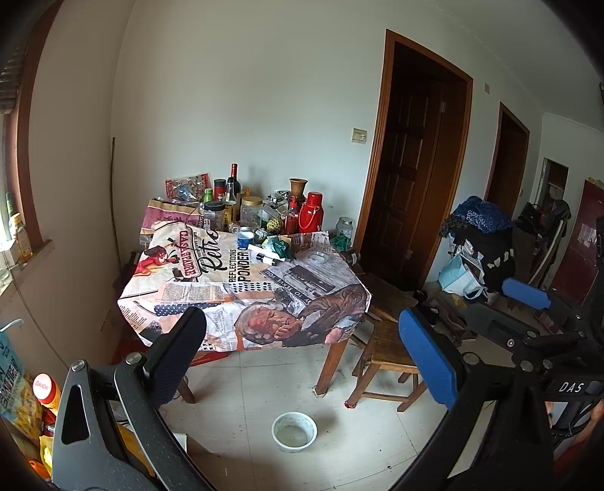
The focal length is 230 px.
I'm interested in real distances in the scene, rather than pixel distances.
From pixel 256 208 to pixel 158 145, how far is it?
667 mm

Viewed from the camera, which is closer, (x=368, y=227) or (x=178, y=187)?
(x=178, y=187)

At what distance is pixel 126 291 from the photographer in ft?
1.759

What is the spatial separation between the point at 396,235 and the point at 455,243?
704mm

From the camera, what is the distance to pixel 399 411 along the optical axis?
0.923m

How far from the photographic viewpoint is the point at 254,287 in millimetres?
668

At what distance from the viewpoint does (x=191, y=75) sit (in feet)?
2.760

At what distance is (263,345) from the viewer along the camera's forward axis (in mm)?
676

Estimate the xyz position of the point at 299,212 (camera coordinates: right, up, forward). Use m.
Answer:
(-0.014, 0.140, 1.027)

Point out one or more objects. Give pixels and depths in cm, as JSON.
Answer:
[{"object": "white bowl", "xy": [294, 430], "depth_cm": 81.8}, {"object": "red flask", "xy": [313, 217], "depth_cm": 96.9}, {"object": "small blue-and-white cup", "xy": [245, 236], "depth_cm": 89.2}, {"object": "crumpled green wrapper", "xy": [281, 247], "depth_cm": 74.7}, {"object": "cluttered table", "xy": [211, 291], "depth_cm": 62.2}, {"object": "wooden stool", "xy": [385, 355], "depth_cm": 79.5}]

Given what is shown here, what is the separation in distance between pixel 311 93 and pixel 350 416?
5.503ft

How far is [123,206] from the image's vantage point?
1.020 meters

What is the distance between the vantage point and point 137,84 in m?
0.760

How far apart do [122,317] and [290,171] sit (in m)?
1.340

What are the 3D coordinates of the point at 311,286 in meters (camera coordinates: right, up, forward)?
(0.026, -0.132, 0.708)

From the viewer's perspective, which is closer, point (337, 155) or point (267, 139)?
point (267, 139)

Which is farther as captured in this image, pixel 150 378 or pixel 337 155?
pixel 337 155

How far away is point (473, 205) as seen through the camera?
1.534 metres
